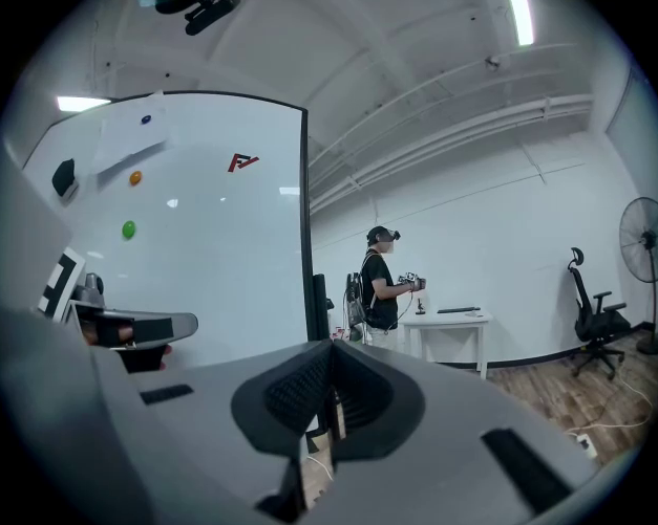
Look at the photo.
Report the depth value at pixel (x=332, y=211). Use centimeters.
The depth is 338.4 centimeters.
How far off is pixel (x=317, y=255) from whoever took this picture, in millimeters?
Pixel (x=317, y=255) sits about 3551 millimeters away.
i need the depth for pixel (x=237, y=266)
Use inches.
9.8 inches.
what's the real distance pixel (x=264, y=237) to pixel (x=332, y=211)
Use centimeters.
I get 329.1 centimeters.
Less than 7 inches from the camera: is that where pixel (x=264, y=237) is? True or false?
False.
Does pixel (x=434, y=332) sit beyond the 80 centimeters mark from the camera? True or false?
True.
